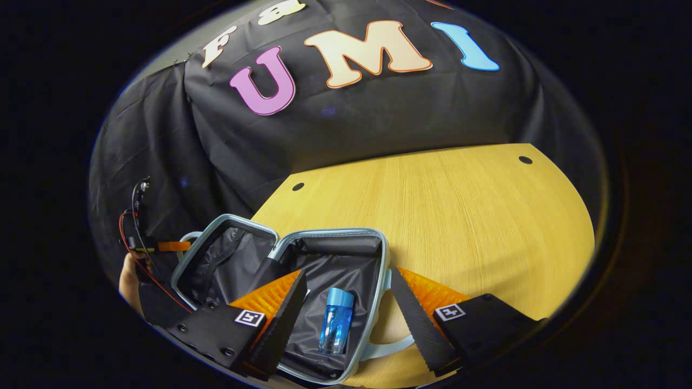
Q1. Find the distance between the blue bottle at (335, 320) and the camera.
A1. Approximately 0.205 m.

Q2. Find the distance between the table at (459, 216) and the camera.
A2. Approximately 0.330 m.

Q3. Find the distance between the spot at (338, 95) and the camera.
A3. Approximately 0.491 m.

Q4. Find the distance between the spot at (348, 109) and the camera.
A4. Approximately 0.525 m.

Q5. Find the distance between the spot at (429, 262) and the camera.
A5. Approximately 0.279 m.

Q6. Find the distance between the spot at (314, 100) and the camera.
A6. Approximately 0.514 m.

